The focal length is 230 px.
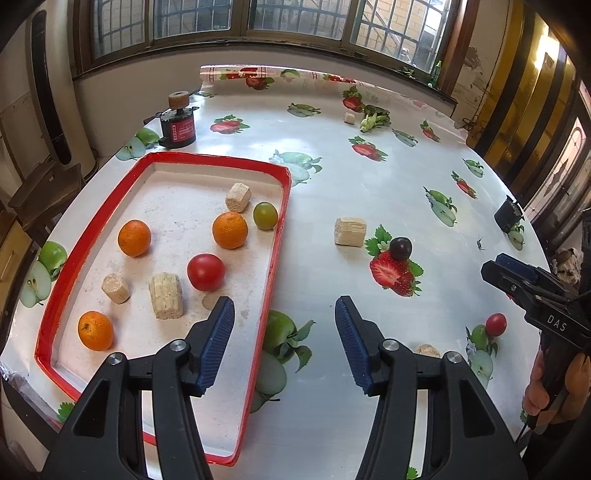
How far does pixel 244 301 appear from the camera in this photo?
0.622 ft

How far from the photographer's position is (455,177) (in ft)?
1.34

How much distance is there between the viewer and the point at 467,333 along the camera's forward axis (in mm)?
187

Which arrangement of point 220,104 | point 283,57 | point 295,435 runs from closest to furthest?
1. point 295,435
2. point 220,104
3. point 283,57

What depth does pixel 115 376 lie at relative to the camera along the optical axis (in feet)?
0.17

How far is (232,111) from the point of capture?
1.406ft

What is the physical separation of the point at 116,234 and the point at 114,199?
4.3cm

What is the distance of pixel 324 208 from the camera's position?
0.892 ft

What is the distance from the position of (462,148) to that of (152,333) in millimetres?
896

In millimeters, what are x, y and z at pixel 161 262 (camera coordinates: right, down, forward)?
(-119, 20, 199)

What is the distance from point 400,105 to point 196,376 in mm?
734

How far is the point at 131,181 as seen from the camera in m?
0.24

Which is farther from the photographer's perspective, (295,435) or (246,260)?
(246,260)

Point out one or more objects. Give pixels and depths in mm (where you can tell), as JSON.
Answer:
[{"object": "dark jar", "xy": [178, 127], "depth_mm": 295}, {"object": "dark plum", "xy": [400, 248], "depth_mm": 226}, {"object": "red-rimmed tray", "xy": [280, 221], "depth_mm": 221}, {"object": "small red tomato", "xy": [495, 324]}, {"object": "table", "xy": [317, 264], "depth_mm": 223}]

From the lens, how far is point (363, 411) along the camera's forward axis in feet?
0.46

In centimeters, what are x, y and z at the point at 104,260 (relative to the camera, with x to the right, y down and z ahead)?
(-19.2, 2.0, 18.8)

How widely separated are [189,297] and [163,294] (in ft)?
0.10

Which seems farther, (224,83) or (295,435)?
(224,83)
